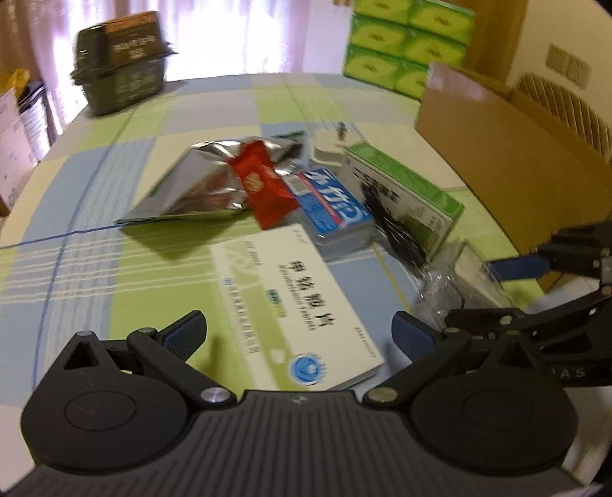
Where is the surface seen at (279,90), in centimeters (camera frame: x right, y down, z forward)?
(-4.0, -28.5, 47.6)

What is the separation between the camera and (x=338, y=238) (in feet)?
0.700

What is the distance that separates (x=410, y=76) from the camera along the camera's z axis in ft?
1.678

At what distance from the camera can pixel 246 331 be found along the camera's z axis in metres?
0.152

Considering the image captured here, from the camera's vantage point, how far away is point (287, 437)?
48 millimetres

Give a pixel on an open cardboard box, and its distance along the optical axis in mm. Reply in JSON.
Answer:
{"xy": [516, 153], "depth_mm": 233}

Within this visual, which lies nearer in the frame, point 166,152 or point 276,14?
point 166,152

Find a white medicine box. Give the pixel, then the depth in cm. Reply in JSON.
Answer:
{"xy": [295, 306], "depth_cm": 16.5}

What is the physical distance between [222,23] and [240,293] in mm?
1386

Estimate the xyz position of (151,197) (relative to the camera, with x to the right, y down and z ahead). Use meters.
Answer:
(-0.121, -0.038, 0.207)

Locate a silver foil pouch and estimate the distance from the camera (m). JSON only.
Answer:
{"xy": [199, 184], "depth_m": 0.211}

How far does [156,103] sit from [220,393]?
50.9 cm

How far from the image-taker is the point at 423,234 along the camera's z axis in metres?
0.215

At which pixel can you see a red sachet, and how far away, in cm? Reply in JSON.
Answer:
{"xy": [264, 184], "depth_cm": 21.7}

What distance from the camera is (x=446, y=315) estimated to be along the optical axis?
158 mm

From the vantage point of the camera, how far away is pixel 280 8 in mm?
1011

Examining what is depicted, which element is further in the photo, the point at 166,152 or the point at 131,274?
the point at 166,152

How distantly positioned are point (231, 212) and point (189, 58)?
1294 mm

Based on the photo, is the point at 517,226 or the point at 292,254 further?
the point at 517,226

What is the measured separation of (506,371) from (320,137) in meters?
0.290

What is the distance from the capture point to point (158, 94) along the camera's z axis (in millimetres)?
444
